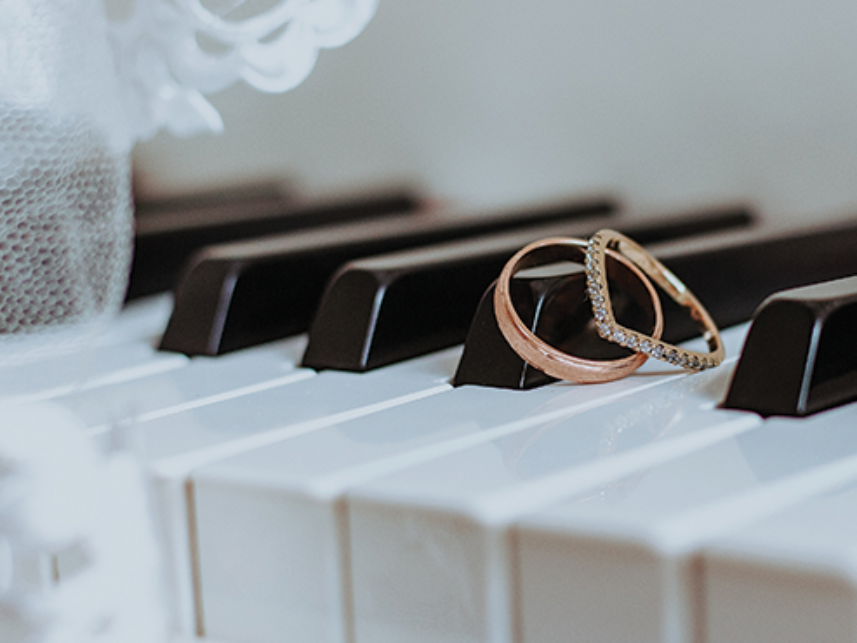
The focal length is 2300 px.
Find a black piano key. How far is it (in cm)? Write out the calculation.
Pixel: (306, 266)
Opposite edges: (171, 318), (609, 197)
Apparent span = √((609 - 171)² + (318 - 197)²) = 454 px
True span ≈ 6.3 cm
Depth = focal length · true span / apparent span = 2300 · 6.3 / 454 = 31.9 cm
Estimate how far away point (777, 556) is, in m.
0.217
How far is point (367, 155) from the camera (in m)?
0.419
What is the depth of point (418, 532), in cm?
23.5
